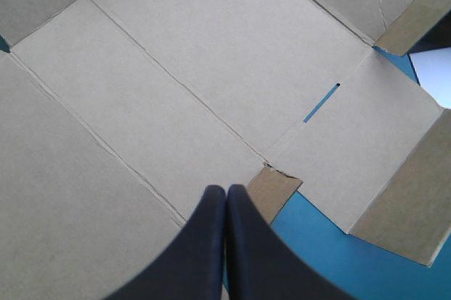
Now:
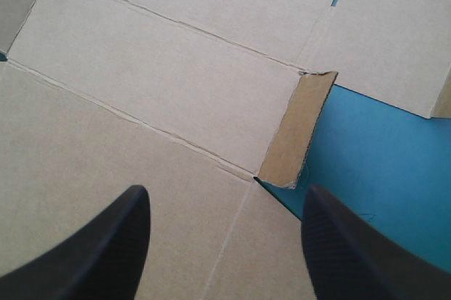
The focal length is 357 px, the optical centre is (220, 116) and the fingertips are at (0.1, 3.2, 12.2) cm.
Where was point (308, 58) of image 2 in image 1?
[274, 154]
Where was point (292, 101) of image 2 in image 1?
[252, 184]
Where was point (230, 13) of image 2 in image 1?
[226, 95]
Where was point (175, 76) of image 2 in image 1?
[162, 127]
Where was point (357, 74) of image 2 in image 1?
[307, 181]
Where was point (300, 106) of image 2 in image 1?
[261, 193]
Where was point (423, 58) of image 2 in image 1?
[356, 186]
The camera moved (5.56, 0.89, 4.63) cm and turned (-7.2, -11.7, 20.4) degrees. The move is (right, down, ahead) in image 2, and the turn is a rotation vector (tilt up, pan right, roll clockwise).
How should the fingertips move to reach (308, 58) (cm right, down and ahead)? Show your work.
In image 1: (274, 154)
Lens distortion: small
Corrected for the turn = (274, 154) rotated by (7.2, 11.7, -20.4) degrees = (353, 75)
Disparity in x = 353 − 308 = 45 px
Pixels from centre = 353 − 220 = 133 px
Depth = (focal length × move right − pixels from centre × move ahead) ÷ disparity = (357 × 5.56 − 133 × 4.63) ÷ 45 = (1984.92 − 615.79) ÷ 45 = 1369.13 ÷ 45 = 30.4 cm
Right of the camera = (x − centre x) × depth ÷ focal length = (308 − 220) × 30.4 ÷ 357 = 7.5 cm
Down from the camera = (y − centre y) × depth ÷ focal length = (58 − 116) × 30.4 ÷ 357 = -4.9 cm
From the fingertips = (right, down, depth) − fingertips = (7.5, -4.9, 30.4) − (0.1, 3.2, 12.2) = (7.4, -8.1, 18.2) cm
Would the fingertips close on that exact spot? no
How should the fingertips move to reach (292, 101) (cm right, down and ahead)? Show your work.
In image 1: (252, 184)
Lens distortion: small
Corrected for the turn = (252, 184) rotated by (7.2, 11.7, -20.4) degrees = (340, 112)
Disparity in x = 340 − 292 = 48 px
Pixels from centre = 340 − 220 = 120 px
Depth = (focal length × move right − pixels from centre × move ahead) ÷ disparity = (357 × 5.56 − 120 × 4.63) ÷ 48 = (1984.92 − 555.6) ÷ 48 = 1429.32 ÷ 48 = 29.8 cm
Right of the camera = (x − centre x) × depth ÷ focal length = (292 − 220) × 29.8 ÷ 357 = 6.0 cm
Down from the camera = (y − centre y) × depth ÷ focal length = (101 − 116) × 29.8 ÷ 357 = -1.3 cm
From the fingertips = (right, down, depth) − fingertips = (6.0, -1.3, 29.8) − (0.1, 3.2, 12.2) = (5.9, -4.5, 17.6) cm
Would the fingertips close on that exact spot? no
